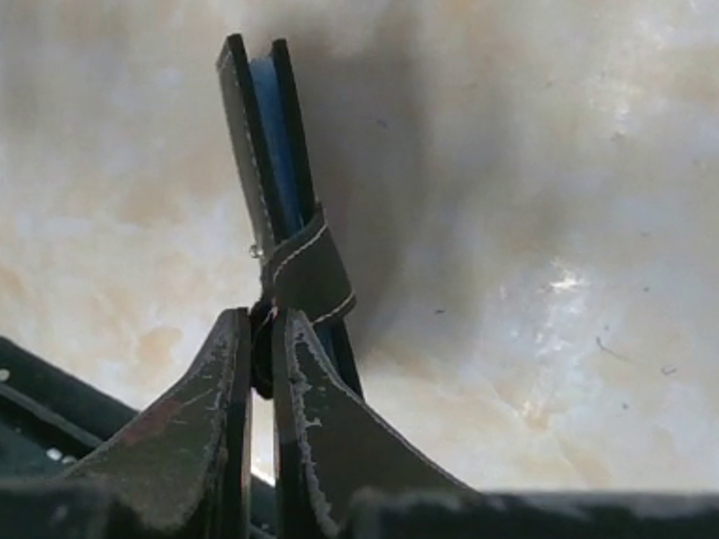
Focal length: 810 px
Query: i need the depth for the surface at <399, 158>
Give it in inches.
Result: 9.4 inches
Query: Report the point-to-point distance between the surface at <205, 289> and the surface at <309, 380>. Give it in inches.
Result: 7.2 inches
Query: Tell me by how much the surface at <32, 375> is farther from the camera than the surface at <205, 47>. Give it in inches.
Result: 3.1 inches
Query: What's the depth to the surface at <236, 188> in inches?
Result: 10.5 inches
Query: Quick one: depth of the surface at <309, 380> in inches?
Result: 4.2 inches
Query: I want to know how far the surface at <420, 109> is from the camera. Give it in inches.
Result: 9.2 inches
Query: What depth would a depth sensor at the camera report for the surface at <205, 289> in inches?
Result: 11.1 inches
